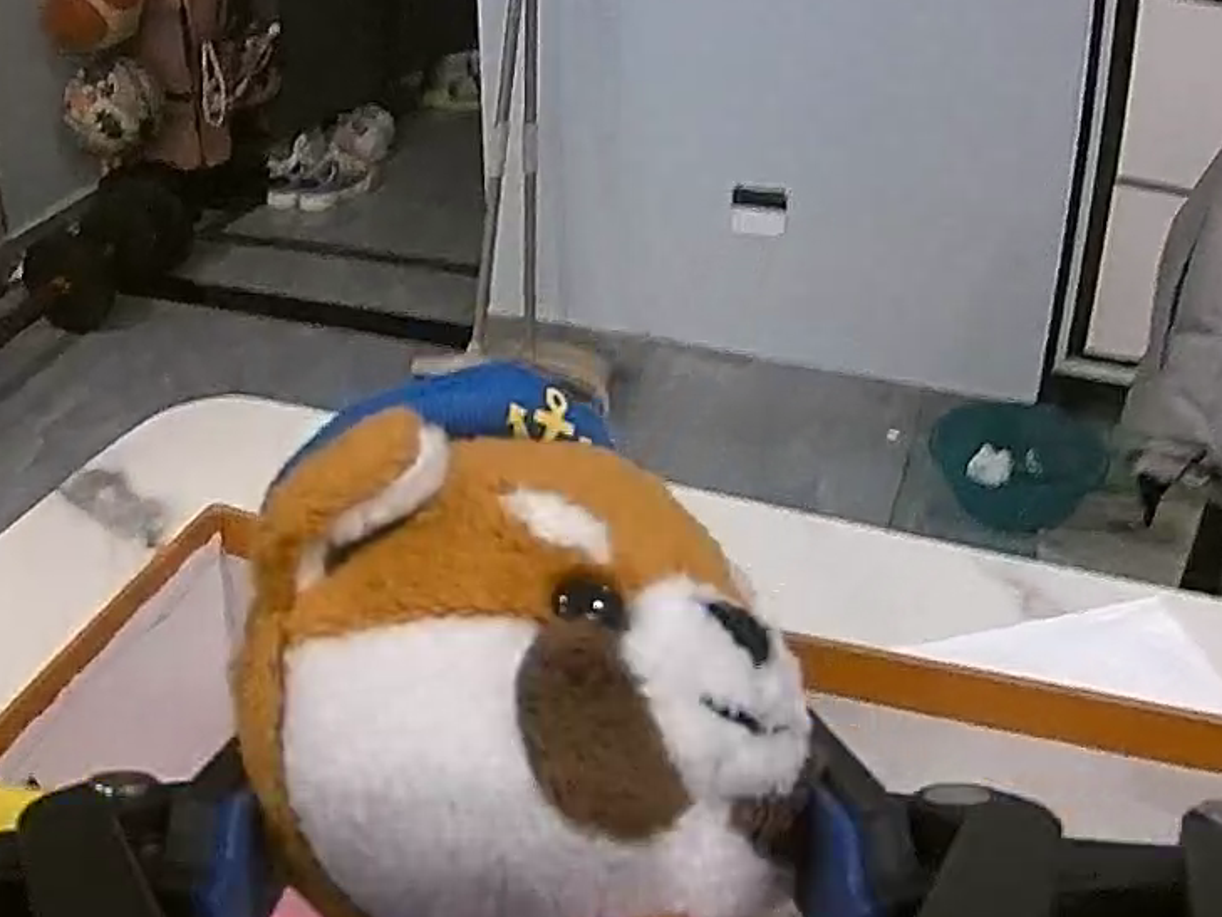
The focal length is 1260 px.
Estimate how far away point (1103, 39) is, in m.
1.593
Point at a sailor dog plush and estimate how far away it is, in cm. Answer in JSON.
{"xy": [523, 721], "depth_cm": 10.7}
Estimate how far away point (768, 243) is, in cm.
190.4
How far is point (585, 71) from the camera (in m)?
1.855
